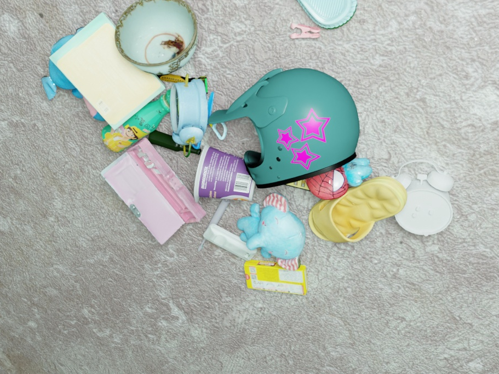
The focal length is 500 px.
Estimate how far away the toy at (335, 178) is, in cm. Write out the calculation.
Endpoints: (311, 192), (371, 167)
Actual size ≈ 12.8 cm
Size in pixels = √((371 - 311)² + (192 - 167)²) = 65 px
Distance from the camera = focal length · actual size / size in pixels = 500 · 12.8 / 65 = 98.5 cm
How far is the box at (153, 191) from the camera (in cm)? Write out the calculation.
Endpoints: (121, 154), (180, 227)
Actual size ≈ 21.8 cm
Size in pixels = √((180 - 121)² + (227 - 154)²) = 94 px
Distance from the camera = focal length · actual size / size in pixels = 500 · 21.8 / 94 = 116.0 cm
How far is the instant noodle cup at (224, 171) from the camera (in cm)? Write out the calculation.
Endpoints: (194, 183), (254, 183)
Actual size ≈ 13.2 cm
Size in pixels = 254 - 194 = 60 px
Distance from the camera = focal length · actual size / size in pixels = 500 · 13.2 / 60 = 110.0 cm
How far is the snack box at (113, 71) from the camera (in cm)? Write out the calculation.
Endpoints: (75, 33), (139, 110)
Actual size ≈ 20.6 cm
Size in pixels = √((139 - 75)² + (110 - 33)²) = 100 px
Distance from the camera = focal length · actual size / size in pixels = 500 · 20.6 / 100 = 103.0 cm
